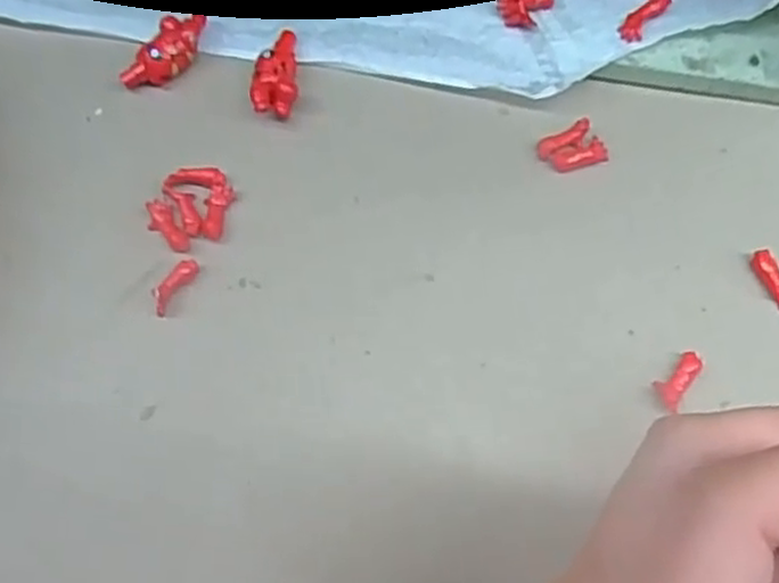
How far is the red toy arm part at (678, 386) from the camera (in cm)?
28.6
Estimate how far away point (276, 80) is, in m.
0.327
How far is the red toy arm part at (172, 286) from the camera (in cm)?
30.1
